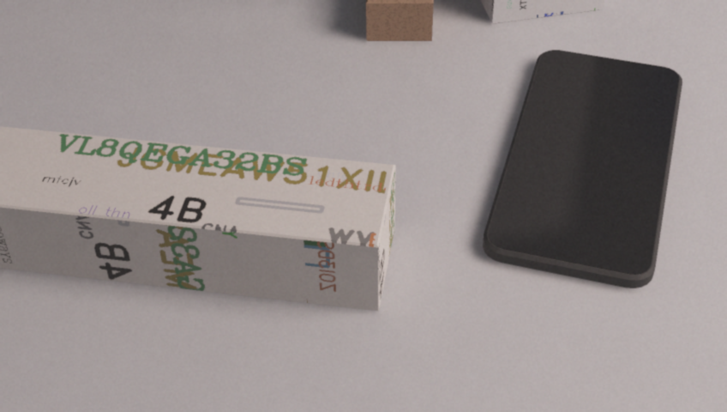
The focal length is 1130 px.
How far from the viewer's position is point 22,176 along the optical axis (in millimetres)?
477

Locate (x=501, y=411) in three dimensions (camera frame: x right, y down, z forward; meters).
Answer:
(0.053, 0.079, 0.435)

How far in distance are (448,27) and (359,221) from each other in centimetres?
20.1

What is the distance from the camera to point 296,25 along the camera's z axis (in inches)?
24.53

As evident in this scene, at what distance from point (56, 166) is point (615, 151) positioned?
254 mm

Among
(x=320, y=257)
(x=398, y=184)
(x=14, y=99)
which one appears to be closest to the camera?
(x=320, y=257)

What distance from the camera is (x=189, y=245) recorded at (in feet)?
1.515

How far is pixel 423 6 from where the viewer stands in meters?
0.595

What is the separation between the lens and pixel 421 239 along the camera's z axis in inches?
19.80

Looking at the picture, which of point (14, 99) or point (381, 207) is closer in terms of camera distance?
point (381, 207)

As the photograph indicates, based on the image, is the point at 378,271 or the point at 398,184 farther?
the point at 398,184

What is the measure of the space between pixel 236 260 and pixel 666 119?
225 mm

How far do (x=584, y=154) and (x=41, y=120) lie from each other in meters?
0.267

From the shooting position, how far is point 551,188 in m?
0.514

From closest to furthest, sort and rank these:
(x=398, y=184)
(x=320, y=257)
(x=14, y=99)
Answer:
(x=320, y=257) → (x=398, y=184) → (x=14, y=99)

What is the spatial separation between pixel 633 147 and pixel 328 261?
0.169m

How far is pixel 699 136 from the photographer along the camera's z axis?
55.2cm

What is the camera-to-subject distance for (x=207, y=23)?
62.5cm

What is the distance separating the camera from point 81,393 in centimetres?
44.3

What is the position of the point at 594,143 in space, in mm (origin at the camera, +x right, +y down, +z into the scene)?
(109, -29, 536)

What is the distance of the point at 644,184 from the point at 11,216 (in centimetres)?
27.7

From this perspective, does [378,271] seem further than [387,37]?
No

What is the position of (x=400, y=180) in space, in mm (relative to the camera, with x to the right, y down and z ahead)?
(17, -12, 531)
